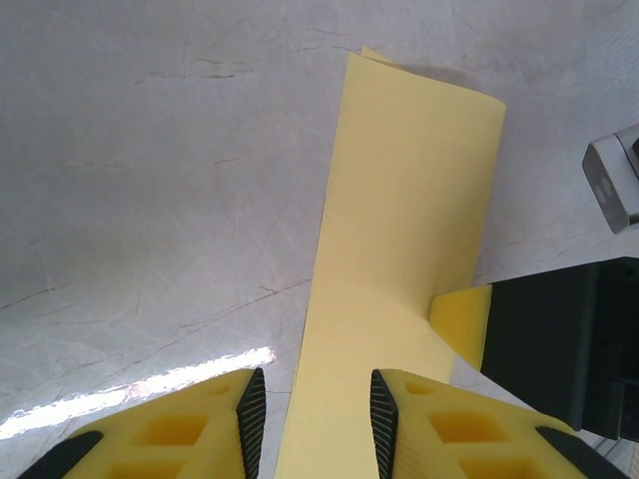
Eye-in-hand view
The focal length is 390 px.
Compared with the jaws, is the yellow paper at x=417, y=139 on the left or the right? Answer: right
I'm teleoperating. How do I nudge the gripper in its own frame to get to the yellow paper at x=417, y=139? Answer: 5.0 cm to the right; 3.4 cm up; 12.4 cm forward
